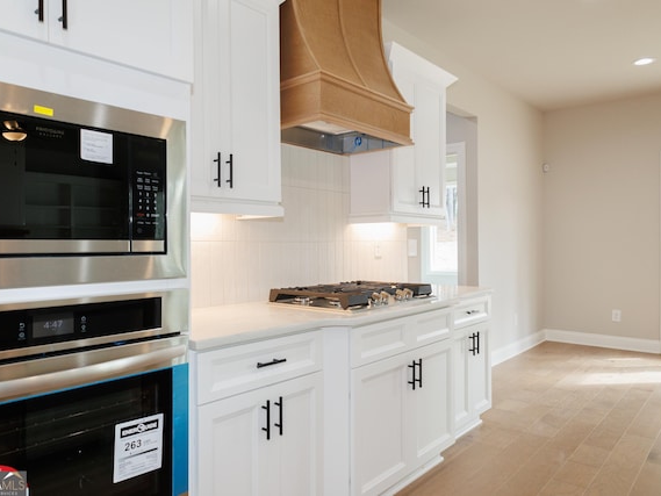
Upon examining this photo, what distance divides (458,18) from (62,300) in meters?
3.33

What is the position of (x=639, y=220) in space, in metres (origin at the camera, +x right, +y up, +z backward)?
(3.43, 0.31, -5.45)

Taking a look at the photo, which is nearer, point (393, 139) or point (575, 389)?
point (393, 139)

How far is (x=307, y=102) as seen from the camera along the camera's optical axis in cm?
227

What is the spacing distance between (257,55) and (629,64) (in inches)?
155

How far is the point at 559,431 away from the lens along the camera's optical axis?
3.20 metres

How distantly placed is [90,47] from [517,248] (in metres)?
5.00

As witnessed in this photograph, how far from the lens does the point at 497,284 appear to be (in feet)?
16.4

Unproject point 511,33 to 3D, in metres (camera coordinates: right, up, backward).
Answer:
(1.41, 1.68, -3.81)

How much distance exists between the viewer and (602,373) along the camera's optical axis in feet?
15.1

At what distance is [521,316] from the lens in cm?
551

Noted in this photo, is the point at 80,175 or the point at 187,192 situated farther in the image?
the point at 187,192

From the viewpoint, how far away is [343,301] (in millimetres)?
2220

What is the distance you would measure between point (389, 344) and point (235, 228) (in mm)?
971

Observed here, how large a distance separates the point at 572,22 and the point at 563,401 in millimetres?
2878

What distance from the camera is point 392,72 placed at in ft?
9.72

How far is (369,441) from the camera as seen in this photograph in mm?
2170

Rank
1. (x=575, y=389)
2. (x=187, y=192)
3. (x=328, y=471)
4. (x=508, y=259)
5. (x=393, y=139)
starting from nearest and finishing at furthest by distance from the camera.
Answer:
1. (x=187, y=192)
2. (x=328, y=471)
3. (x=393, y=139)
4. (x=575, y=389)
5. (x=508, y=259)

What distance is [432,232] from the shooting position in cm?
668

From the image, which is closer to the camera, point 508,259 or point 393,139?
point 393,139

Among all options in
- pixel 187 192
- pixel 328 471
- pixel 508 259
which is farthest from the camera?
pixel 508 259

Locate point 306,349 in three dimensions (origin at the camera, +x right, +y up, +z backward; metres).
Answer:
(-0.10, -0.41, -1.96)

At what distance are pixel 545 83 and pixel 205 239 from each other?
4.18 m
